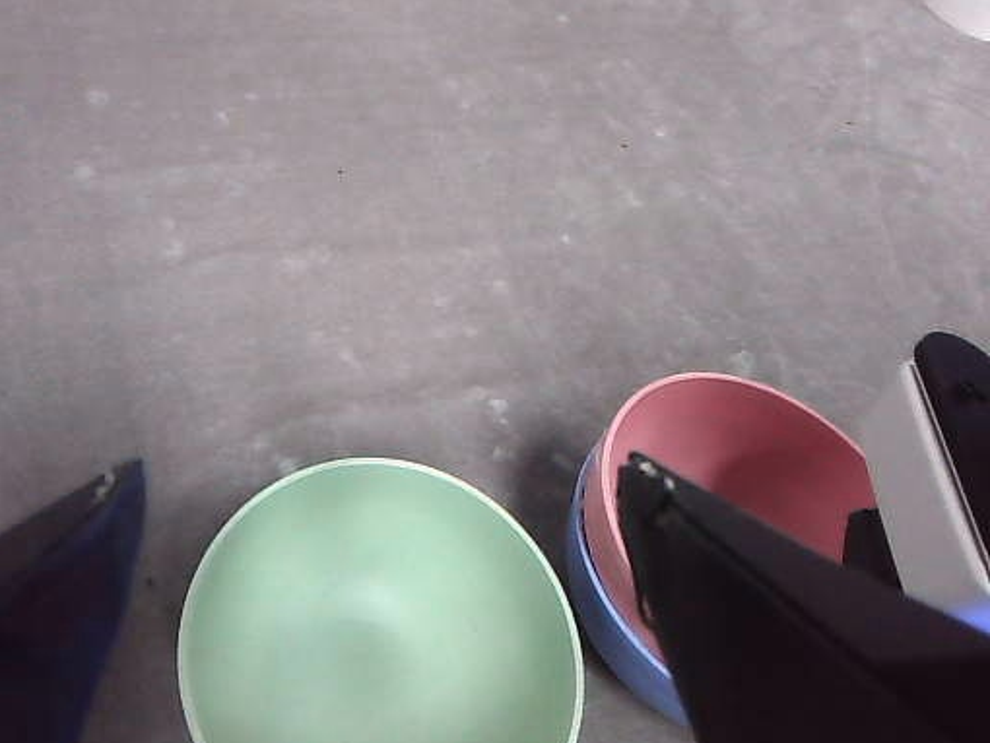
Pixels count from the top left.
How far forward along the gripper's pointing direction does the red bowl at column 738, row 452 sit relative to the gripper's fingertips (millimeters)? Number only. 254
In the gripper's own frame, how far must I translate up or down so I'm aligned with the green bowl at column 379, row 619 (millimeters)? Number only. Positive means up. -194
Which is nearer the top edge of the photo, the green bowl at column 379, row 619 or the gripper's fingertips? the gripper's fingertips
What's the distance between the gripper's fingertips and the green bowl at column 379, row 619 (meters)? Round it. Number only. 0.28
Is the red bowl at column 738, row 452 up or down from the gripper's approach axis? down
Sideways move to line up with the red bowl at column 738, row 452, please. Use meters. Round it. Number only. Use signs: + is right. +0.17
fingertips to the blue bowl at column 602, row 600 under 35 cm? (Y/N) Y
